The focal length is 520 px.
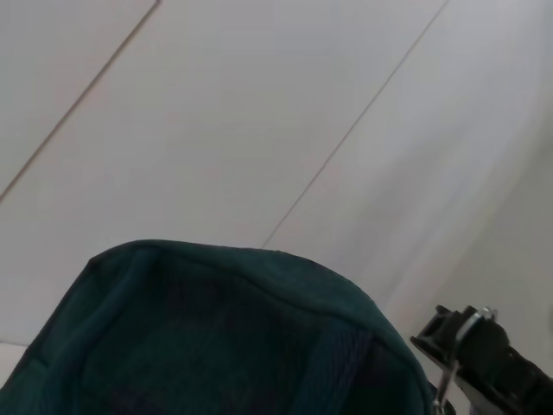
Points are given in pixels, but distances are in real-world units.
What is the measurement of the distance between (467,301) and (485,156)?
625 millimetres

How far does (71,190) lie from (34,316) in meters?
0.133

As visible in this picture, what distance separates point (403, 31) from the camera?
72.3 cm

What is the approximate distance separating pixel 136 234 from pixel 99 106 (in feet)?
0.507

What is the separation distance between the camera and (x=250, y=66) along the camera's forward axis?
53.8 cm

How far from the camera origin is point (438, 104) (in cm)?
94.5

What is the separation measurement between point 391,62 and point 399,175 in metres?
0.288

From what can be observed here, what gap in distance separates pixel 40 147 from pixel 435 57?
63.7 cm

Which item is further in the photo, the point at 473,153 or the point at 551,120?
the point at 551,120

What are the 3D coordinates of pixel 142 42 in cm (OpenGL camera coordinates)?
(-10.5, 13.7, -43.3)

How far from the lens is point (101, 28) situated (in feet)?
1.317

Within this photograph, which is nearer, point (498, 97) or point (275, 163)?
point (275, 163)

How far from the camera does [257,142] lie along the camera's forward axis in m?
0.612

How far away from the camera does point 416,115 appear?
899 mm

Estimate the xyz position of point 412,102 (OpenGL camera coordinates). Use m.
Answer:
(0.230, 0.175, -0.861)

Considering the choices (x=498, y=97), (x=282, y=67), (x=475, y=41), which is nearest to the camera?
(x=282, y=67)

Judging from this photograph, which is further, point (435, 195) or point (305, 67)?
point (435, 195)

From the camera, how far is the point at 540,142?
67.02 inches

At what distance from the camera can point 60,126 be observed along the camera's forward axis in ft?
1.375

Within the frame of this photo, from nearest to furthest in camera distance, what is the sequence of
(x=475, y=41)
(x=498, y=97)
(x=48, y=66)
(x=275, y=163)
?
(x=48, y=66) < (x=275, y=163) < (x=475, y=41) < (x=498, y=97)

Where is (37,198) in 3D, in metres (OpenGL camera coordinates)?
(-0.191, 0.010, -0.436)

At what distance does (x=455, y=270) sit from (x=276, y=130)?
135.3cm

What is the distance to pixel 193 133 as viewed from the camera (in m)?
0.529
